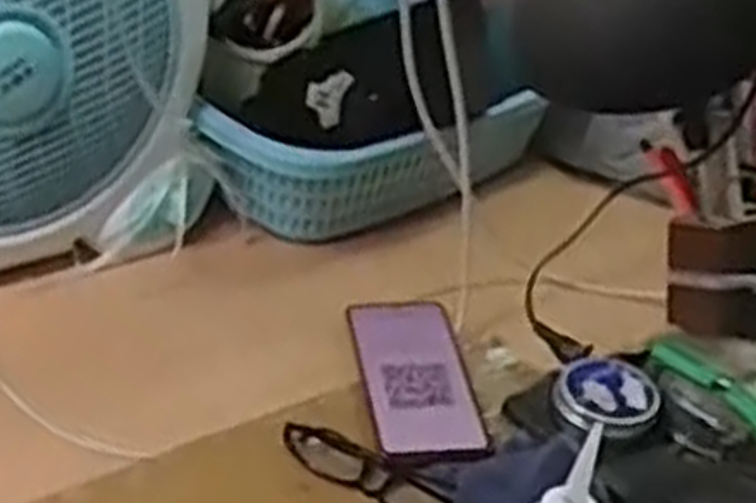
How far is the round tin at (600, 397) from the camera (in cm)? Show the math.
Opposite edges: (551, 399), (662, 399)
Actual size across the line of sight ≈ 7.7 cm
Size in the image = 662 - 551 = 111 px
Focal length ≈ 1230 px
Distance = focal length · actual size / size in the image = 1230 · 7.7 / 111 = 85.3 cm
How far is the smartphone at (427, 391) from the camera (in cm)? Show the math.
Opposite edges: (394, 303), (437, 461)
Actual size across the line of sight ≈ 11.8 cm
Size in the image = √((437 - 394)² + (461 - 303)²) = 164 px
Distance = focal length · actual size / size in the image = 1230 · 11.8 / 164 = 88.5 cm
